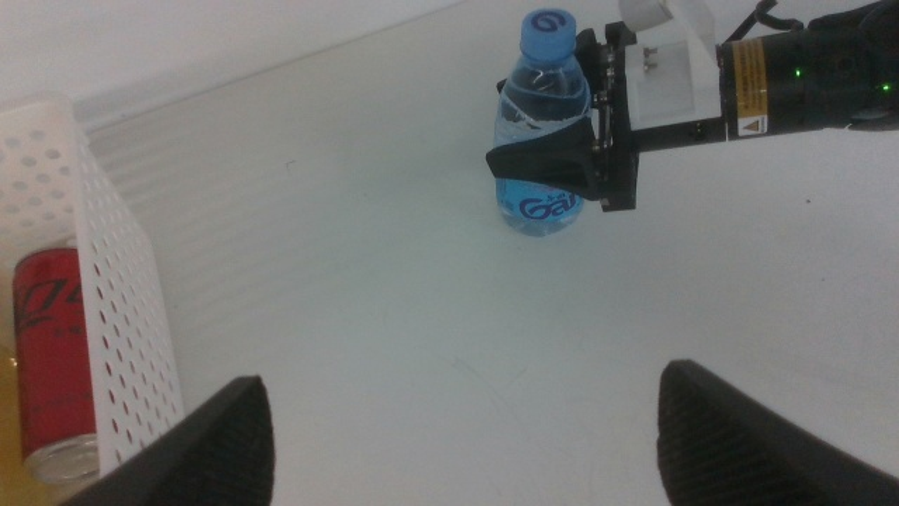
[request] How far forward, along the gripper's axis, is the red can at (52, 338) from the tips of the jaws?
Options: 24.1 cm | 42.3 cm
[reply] 24.1 cm
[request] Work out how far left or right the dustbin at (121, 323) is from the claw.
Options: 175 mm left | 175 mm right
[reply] 175 mm left
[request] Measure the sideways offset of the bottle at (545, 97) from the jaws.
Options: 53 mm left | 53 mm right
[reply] 53 mm right
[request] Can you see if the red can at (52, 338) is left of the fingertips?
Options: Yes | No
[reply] Yes
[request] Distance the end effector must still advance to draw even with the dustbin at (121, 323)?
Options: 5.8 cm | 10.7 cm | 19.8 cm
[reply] 19.8 cm
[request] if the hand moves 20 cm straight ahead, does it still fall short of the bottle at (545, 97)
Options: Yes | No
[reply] Yes
